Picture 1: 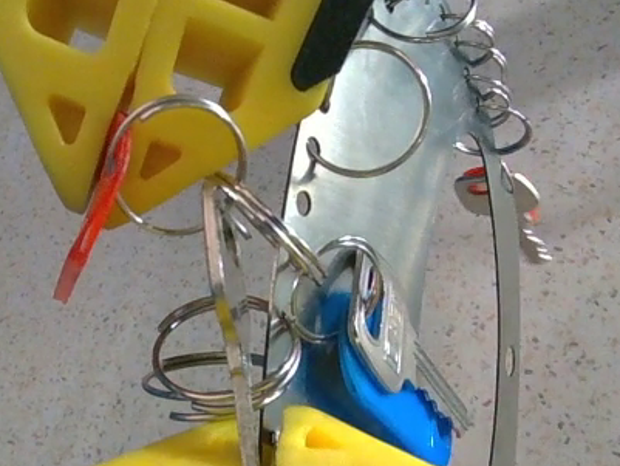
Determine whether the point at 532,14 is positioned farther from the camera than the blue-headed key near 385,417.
yes
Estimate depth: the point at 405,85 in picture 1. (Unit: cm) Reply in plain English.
The z-distance from the camera to the point at 405,85 in picture 1 is 13.7cm.
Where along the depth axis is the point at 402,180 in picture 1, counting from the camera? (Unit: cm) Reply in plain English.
The z-distance from the camera to the point at 402,180 in picture 1 is 12.9cm.
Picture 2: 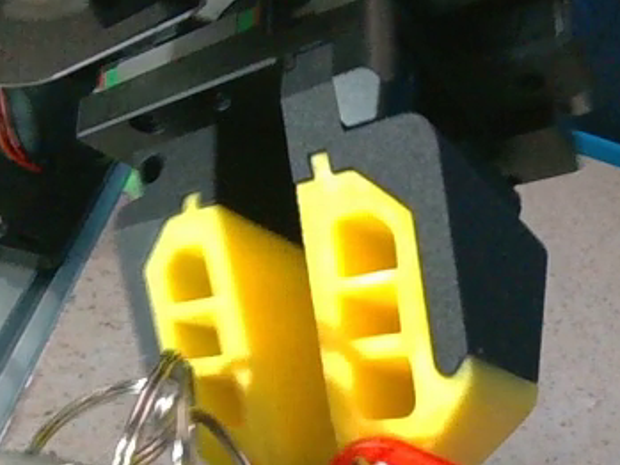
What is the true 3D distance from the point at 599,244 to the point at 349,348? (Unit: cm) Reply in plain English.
The point at 599,244 and the point at 349,348 are 49.6cm apart.
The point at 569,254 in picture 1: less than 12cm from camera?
no
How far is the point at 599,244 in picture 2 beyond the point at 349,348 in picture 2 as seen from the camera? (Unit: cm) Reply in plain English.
From the viewpoint, the point at 599,244 in picture 2 is farther than the point at 349,348 in picture 2 by approximately 44.0cm.
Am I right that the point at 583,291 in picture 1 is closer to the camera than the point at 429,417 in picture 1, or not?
no
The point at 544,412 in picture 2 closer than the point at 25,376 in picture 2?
no
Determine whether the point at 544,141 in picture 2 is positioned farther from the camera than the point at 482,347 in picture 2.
yes
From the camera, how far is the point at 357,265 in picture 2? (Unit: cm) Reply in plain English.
The point at 357,265 in picture 2 has a depth from the camera of 11.2cm.
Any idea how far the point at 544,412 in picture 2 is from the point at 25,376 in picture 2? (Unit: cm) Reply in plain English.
From the point at 544,412 in picture 2 to the point at 25,376 in picture 2 it is 27.0cm.
